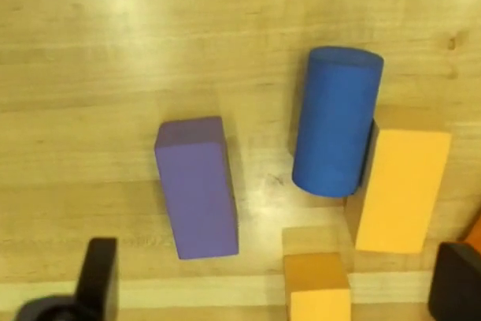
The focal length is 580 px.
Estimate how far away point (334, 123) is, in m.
0.302
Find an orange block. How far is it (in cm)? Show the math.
Position in the image: (390, 207)
Edge pixels: (377, 251), (417, 109)
Apparent span = √((417 − 377)² + (251 − 109)²) = 148 px
Physical span ≈ 8.3 cm
Depth = focal length × physical span ÷ apparent span = 580 × 8.3 ÷ 148 = 32.5 cm
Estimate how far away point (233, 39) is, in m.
0.322
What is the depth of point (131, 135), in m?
0.356
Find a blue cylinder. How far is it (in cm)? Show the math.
Position in the image: (345, 68)
Edge pixels: (322, 196), (348, 48)
Apparent span = √((348 − 322)² + (196 − 48)²) = 150 px
Physical span ≈ 8.0 cm
Depth = focal length × physical span ÷ apparent span = 580 × 8.0 ÷ 150 = 30.9 cm
